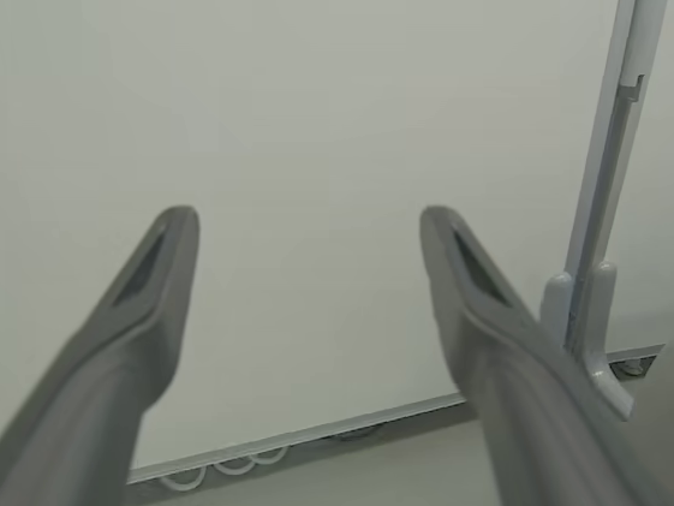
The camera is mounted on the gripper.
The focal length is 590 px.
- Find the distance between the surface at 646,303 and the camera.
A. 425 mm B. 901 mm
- B
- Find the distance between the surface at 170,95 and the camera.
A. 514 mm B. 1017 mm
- A
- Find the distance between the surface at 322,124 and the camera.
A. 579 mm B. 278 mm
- A
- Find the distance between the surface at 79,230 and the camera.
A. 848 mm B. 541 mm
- B
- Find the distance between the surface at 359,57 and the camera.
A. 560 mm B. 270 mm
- A
